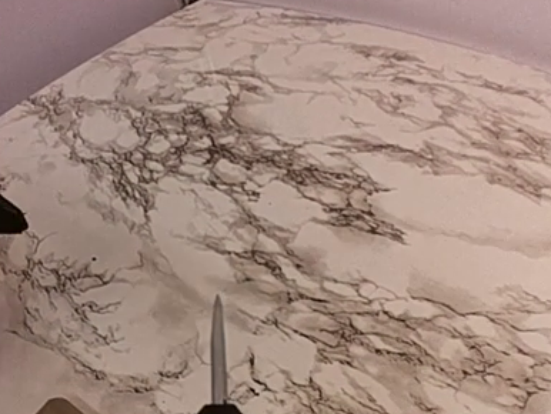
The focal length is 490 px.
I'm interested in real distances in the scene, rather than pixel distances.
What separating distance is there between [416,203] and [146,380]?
0.765ft

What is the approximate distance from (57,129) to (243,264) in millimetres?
327

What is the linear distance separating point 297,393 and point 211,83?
0.388 meters

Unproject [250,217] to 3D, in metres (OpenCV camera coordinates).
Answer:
(-0.019, 0.008, 0.380)

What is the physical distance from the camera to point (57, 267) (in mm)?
365

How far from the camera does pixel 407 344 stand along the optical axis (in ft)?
0.926

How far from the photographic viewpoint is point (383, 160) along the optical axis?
411 mm

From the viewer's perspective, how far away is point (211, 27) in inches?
27.10

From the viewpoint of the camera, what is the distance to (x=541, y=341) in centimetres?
26.9

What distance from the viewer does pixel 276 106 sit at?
494mm

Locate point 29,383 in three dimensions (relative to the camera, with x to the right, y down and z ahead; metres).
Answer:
(-0.164, 0.118, 0.286)

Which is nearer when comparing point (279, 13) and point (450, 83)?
point (450, 83)

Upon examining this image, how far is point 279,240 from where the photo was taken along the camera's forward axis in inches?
14.10

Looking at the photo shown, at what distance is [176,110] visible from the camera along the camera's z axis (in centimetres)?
51.6

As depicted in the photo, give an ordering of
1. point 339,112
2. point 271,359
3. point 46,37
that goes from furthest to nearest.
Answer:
point 46,37, point 339,112, point 271,359

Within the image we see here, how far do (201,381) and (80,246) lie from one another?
17.0 centimetres

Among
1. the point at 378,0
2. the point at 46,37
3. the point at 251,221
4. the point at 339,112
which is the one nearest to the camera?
the point at 251,221

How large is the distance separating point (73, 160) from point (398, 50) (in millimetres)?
389

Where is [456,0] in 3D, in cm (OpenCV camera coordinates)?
(22.9, -25.6, 55.5)

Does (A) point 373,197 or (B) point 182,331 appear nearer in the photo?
(B) point 182,331

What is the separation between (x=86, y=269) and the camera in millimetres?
359

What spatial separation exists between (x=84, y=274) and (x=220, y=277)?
10.9 centimetres
